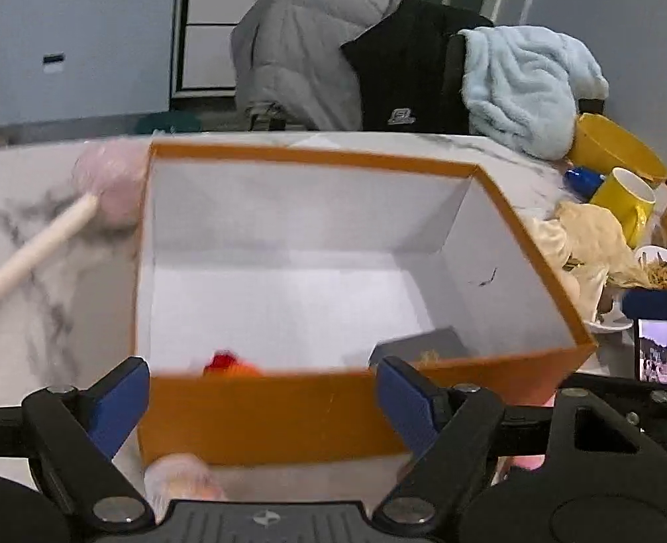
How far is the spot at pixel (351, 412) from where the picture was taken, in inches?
That's 11 in.
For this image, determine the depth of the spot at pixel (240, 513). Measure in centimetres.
6 cm, roughly.
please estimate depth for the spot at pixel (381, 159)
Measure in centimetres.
I'd estimate 42 cm.
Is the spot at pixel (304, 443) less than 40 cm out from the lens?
Yes
